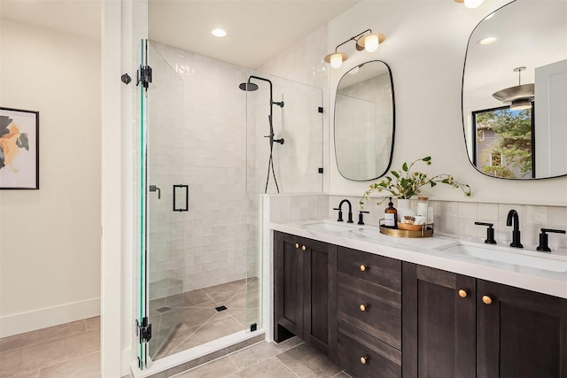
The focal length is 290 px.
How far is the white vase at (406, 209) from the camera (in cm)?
186.9
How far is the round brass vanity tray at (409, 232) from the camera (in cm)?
173.7
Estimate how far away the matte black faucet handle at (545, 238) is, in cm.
136.1
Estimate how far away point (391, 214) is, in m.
1.887
